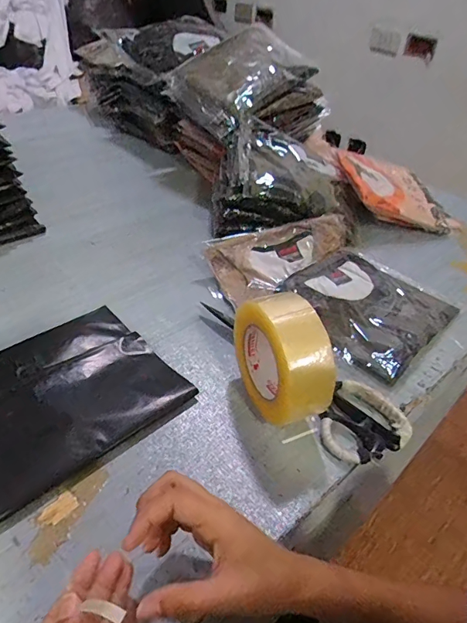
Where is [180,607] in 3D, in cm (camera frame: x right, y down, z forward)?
(-3.3, 18.4, 26.8)

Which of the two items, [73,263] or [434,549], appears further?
[434,549]

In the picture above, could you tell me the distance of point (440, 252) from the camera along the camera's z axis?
0.778 m

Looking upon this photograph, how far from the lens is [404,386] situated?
51.1cm

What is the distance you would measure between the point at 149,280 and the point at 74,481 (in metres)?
0.330

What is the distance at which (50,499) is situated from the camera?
1.258 feet

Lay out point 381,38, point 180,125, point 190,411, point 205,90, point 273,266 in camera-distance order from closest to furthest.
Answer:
point 190,411
point 273,266
point 205,90
point 180,125
point 381,38

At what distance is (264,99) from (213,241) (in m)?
0.350

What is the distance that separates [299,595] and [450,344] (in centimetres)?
39.8

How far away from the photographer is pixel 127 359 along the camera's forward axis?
494 mm

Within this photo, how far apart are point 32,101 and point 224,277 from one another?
169.9 centimetres

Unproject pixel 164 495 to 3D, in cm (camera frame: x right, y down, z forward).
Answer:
(-4.8, 12.8, 30.0)

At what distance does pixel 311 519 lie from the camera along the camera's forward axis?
388mm

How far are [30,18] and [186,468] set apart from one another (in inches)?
84.62

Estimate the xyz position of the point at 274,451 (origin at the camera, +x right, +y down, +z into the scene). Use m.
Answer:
(0.042, 0.141, 0.437)

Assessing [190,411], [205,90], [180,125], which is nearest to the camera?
[190,411]

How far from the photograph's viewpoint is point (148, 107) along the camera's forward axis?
1023mm

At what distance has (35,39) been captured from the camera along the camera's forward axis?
1.846 metres

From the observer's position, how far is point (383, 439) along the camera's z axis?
448mm

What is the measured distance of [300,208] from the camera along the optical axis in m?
0.675

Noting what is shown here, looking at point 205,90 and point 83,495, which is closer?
point 83,495

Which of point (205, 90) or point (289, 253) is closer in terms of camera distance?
point (289, 253)

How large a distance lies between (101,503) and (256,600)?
0.166 m
